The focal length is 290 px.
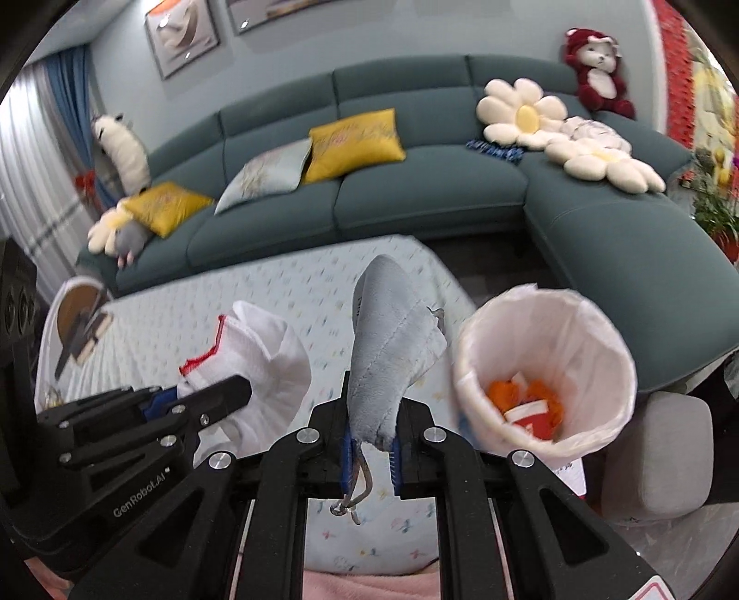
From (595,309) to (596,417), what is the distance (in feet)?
0.521

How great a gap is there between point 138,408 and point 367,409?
0.117m

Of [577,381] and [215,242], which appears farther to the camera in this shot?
[215,242]

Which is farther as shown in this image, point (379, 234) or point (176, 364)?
point (379, 234)

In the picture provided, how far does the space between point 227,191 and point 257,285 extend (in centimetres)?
80.6

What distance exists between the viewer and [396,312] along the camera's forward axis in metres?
0.111

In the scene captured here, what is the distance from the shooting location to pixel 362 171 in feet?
3.361

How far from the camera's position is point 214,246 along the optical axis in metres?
1.041

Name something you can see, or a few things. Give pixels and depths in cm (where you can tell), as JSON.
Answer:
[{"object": "white bag", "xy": [554, 323], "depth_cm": 39.1}, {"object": "grey stool", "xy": [656, 453]}, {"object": "teal sectional sofa", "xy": [439, 199], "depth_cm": 89.0}, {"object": "grey drawstring pouch", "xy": [393, 333], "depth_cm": 10.4}]

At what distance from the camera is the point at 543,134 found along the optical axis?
993mm

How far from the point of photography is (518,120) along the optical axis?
3.410 ft

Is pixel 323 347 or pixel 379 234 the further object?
pixel 379 234

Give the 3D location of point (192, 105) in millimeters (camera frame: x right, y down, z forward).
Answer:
(-1156, -1328, 1225)

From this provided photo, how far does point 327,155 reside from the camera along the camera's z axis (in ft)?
3.471

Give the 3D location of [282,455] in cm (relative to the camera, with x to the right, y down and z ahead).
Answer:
(-2.4, 4.0, 6.9)

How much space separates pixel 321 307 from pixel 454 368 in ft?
0.848

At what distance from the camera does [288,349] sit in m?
0.150

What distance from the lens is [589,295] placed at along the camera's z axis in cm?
52.2
